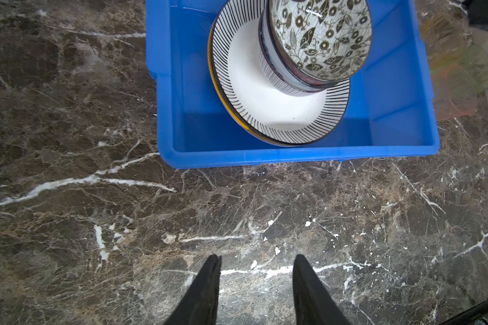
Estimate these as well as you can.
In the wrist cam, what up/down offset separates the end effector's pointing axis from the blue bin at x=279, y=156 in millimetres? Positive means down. -12
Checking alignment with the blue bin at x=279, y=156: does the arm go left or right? right
